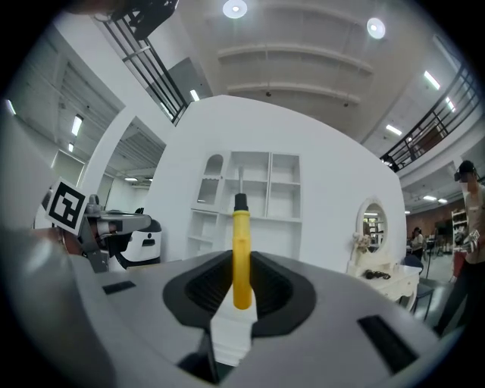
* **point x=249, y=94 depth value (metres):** 3.827
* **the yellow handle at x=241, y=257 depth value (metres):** 0.102
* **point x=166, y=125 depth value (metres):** 1.725
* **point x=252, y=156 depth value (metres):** 1.171
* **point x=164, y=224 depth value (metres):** 1.289
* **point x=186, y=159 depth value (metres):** 1.535
